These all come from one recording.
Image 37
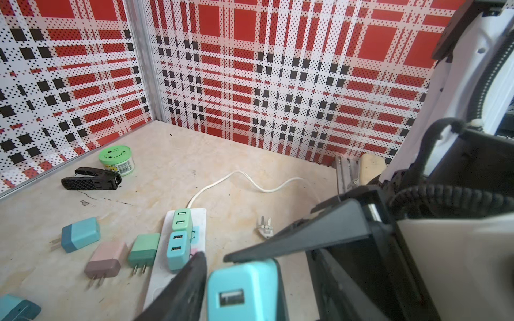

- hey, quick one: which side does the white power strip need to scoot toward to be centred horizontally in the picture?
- Right.
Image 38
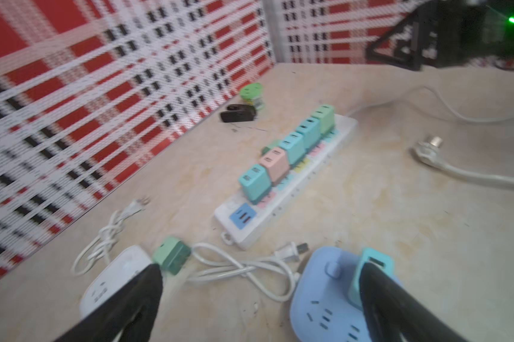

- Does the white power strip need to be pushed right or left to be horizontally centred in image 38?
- Right.
